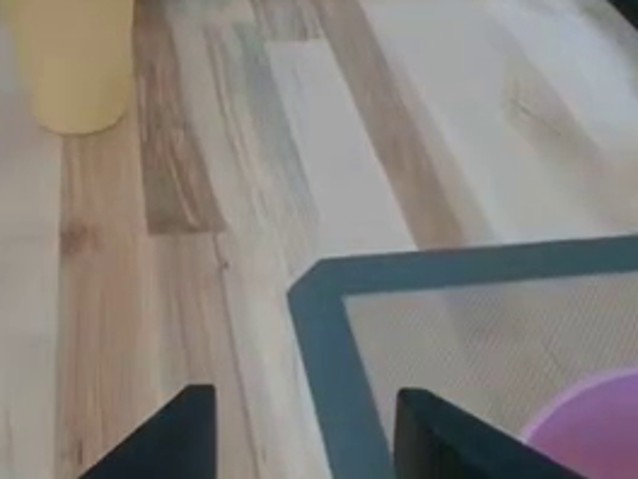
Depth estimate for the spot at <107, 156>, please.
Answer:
43.1 cm
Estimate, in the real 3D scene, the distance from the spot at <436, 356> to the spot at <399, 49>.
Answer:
26.6 cm
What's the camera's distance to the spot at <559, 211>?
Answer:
43.2 cm
